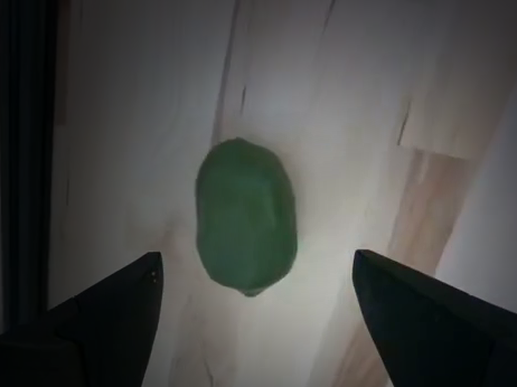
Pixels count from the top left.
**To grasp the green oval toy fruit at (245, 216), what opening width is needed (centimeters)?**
The green oval toy fruit at (245, 216) has a width of 4.4 centimeters.

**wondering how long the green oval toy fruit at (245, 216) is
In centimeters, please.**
The actual length of the green oval toy fruit at (245, 216) is close to 7.4 centimeters.

